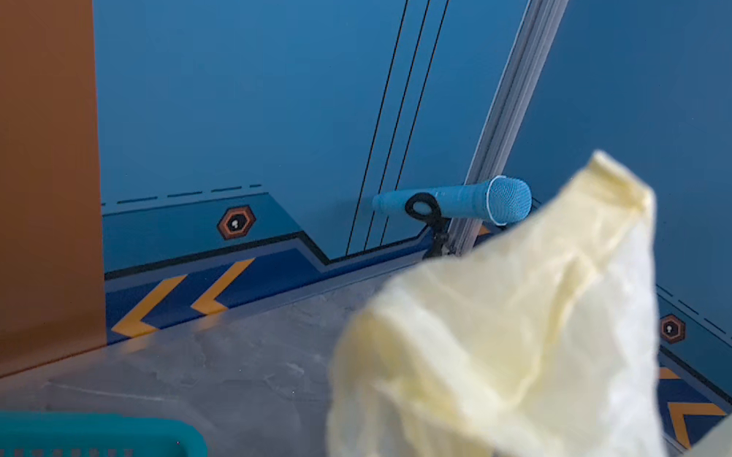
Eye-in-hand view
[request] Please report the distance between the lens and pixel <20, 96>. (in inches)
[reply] 17.9 in
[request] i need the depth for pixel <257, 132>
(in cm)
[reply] 60.0 cm
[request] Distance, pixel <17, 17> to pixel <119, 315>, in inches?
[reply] 11.5 in
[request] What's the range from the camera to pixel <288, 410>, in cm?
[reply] 56.9 cm
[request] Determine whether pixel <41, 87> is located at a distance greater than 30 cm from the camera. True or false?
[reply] true
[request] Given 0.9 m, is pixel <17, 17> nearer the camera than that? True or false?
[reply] true
